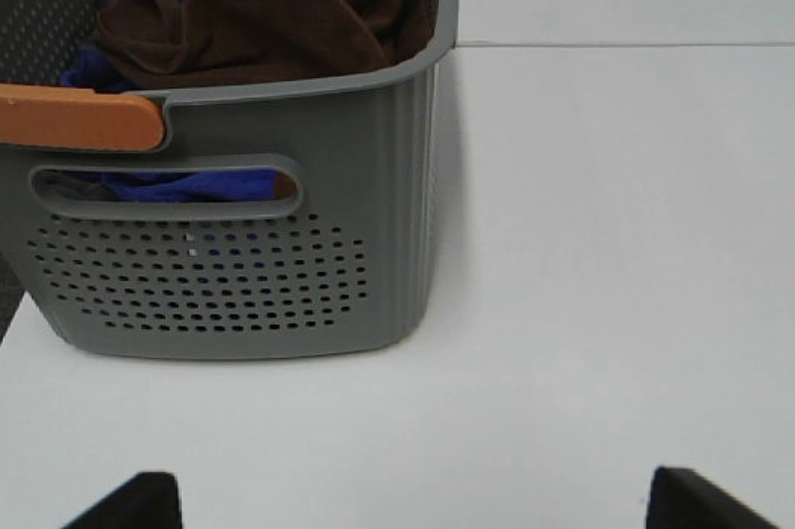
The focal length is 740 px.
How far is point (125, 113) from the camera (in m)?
0.298
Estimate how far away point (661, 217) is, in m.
0.539
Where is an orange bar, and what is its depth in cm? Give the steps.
Pixel: (47, 113)
Endpoints: (46, 147), (51, 86)
Size in the image = √((51 - 46)² + (147 - 86)²) = 61 px
Real size ≈ 2.6 cm
Depth = focal length × real size / size in the image = 740 × 2.6 / 61 = 31.5 cm
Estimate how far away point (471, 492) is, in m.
0.397
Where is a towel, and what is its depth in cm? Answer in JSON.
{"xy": [251, 36], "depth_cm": 49.9}
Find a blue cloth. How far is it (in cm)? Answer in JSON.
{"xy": [182, 184], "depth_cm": 43.5}
